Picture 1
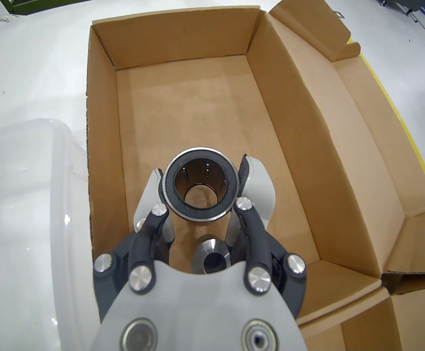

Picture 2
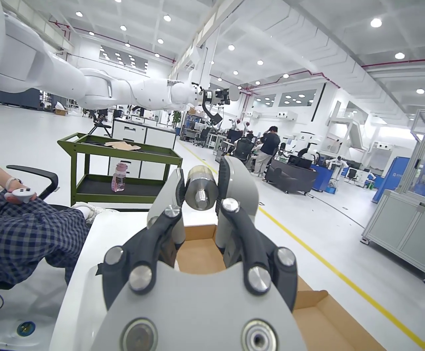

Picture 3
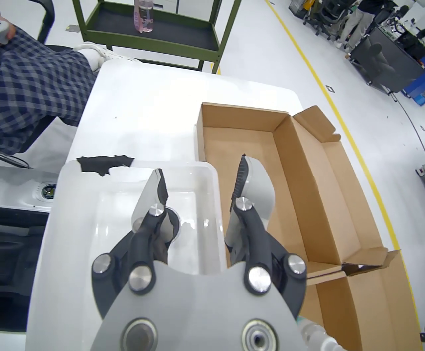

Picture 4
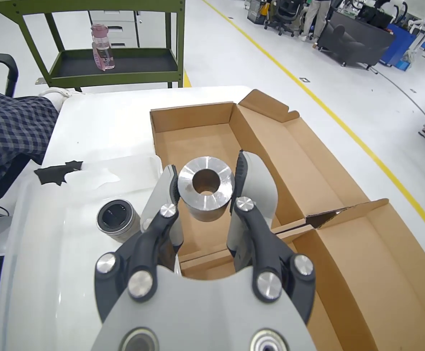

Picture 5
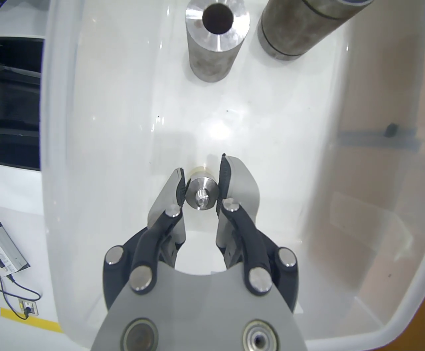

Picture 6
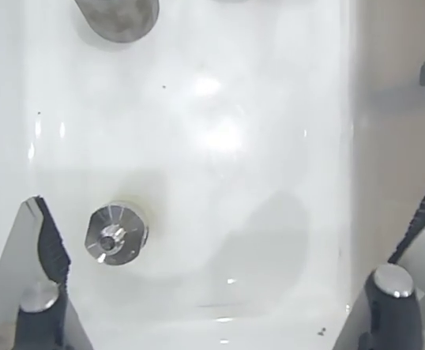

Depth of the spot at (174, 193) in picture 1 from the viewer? 10 cm
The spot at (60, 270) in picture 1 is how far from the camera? 8 cm
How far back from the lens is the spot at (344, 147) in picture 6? 20 cm
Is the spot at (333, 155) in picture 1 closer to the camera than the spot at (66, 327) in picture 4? yes
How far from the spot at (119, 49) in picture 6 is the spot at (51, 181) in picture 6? 7 cm
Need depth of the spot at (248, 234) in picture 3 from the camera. 7 cm
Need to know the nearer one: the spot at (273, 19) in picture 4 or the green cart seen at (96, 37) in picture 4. the green cart seen at (96, 37) in picture 4
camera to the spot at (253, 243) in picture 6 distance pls 20 cm
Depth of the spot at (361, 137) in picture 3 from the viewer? 151 cm
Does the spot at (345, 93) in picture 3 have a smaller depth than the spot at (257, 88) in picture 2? yes
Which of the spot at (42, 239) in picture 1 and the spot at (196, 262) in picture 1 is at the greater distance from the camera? the spot at (42, 239) in picture 1
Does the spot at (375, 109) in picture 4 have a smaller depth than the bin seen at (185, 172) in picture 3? no
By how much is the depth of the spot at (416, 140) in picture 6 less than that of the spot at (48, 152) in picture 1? 3 cm
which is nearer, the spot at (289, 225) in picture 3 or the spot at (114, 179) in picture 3 the spot at (114, 179) in picture 3
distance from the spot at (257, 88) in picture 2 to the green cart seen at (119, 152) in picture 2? 638 cm
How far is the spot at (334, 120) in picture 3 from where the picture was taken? 151 cm
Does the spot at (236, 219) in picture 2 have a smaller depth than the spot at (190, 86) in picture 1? yes
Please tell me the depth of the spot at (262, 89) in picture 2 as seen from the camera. 601 cm
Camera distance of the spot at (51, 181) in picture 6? 19 cm
